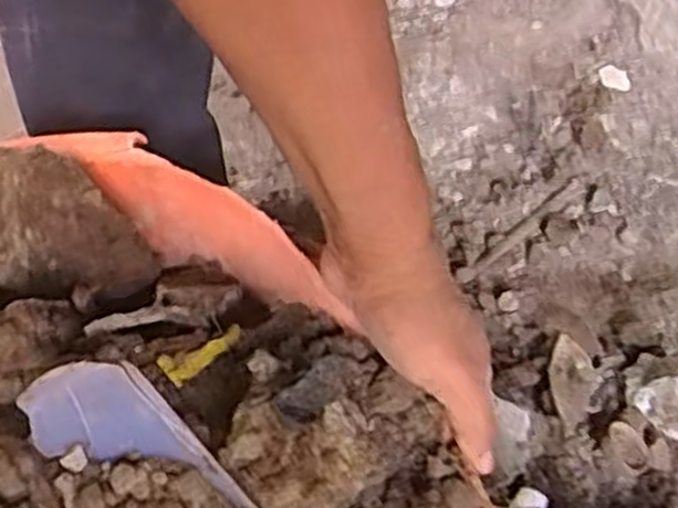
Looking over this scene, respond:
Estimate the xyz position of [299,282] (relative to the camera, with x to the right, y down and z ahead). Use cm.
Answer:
(-2.3, 1.4, 49.6)

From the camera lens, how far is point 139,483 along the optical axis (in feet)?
1.296

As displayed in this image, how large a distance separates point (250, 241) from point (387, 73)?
169 millimetres

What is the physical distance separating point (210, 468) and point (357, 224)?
12.4 cm

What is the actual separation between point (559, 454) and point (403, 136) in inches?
9.27

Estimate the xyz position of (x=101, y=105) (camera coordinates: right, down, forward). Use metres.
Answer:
(-0.152, -0.095, 0.542)

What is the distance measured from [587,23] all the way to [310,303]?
0.478 meters

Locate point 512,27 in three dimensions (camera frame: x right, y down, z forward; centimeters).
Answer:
(16.3, -21.6, 83.1)

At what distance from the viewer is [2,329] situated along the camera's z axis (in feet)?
1.373

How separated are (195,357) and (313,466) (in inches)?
3.61

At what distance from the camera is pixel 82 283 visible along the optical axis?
50.4cm

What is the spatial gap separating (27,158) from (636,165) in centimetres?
46.9

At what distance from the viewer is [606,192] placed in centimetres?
69.2

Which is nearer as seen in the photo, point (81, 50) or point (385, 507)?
point (385, 507)

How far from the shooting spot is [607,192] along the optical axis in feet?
2.274

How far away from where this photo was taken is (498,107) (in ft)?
2.509

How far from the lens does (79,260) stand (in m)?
0.497

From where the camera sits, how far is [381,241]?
0.406 m

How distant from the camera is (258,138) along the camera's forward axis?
775 mm
